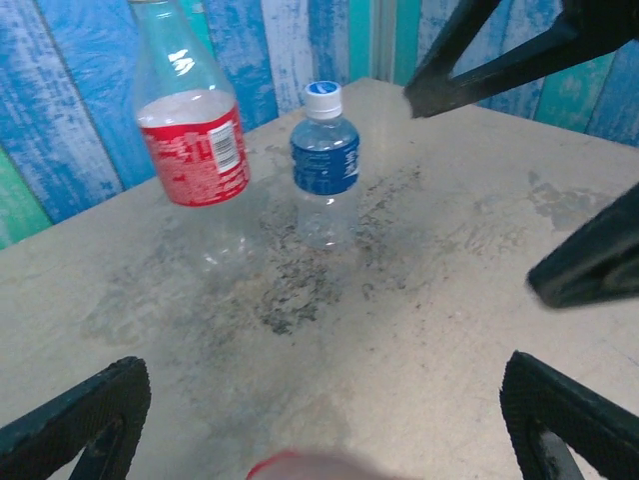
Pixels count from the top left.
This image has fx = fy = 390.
Measured from the camera, the blue-label bottle is 33.5 cm away.
The scene depth at the cap is 31.3 cm.
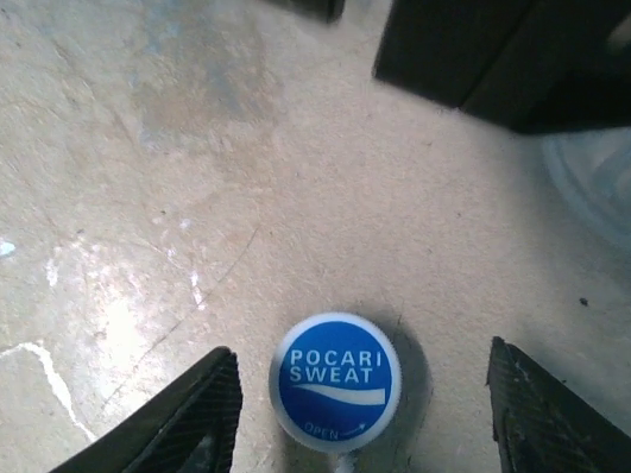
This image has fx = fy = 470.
Measured from the camera, the worktop is 13.3 cm away.
The scene depth at the blue cap is 10.0 cm.
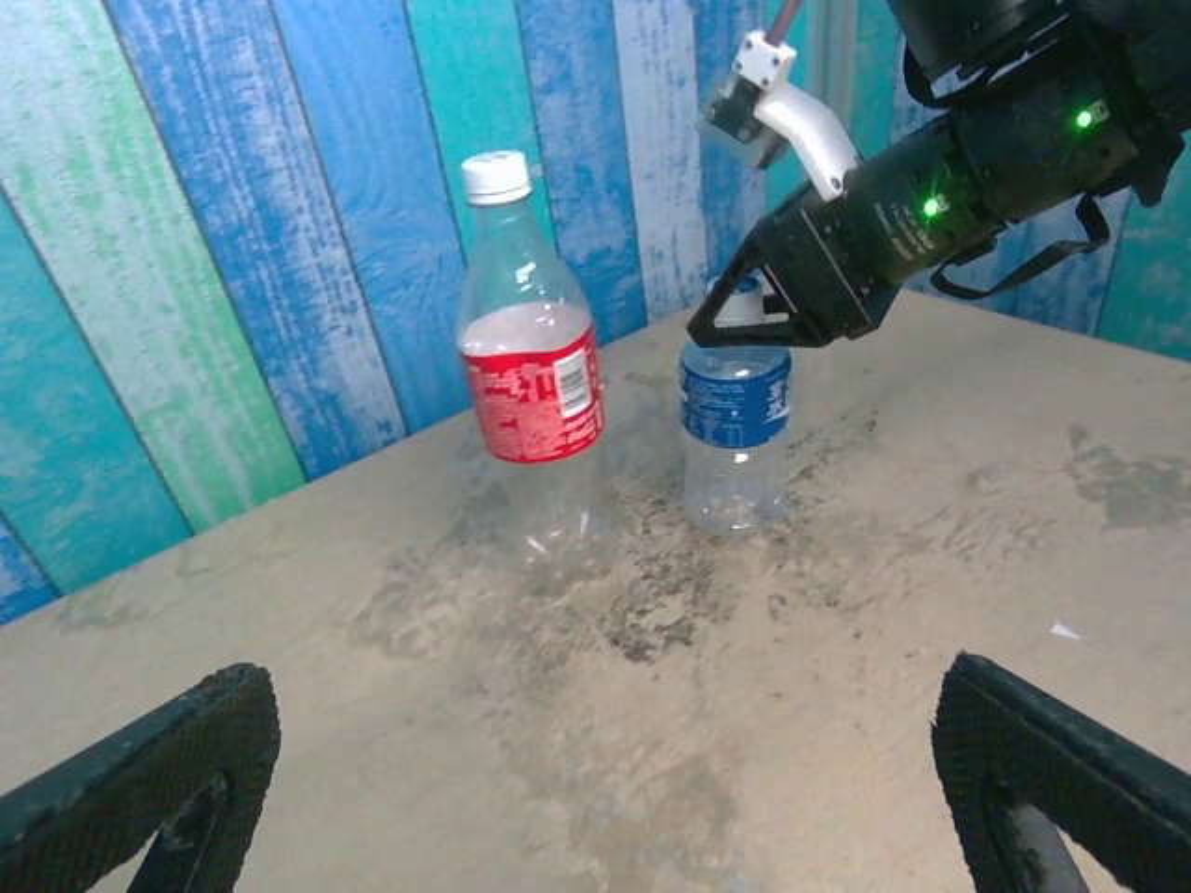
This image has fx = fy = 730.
Measured from the camera, the blue-label bottle at (736,436) is 41.4 cm away.
The scene depth at the white cap is 32.8 cm.
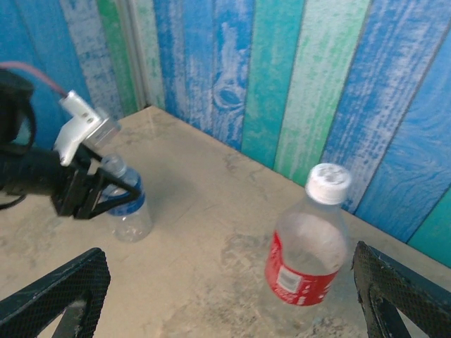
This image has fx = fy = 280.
Measured from the camera, the white cap is 20.2 cm away.
The scene depth at the red-label bottle is 24.5 cm.
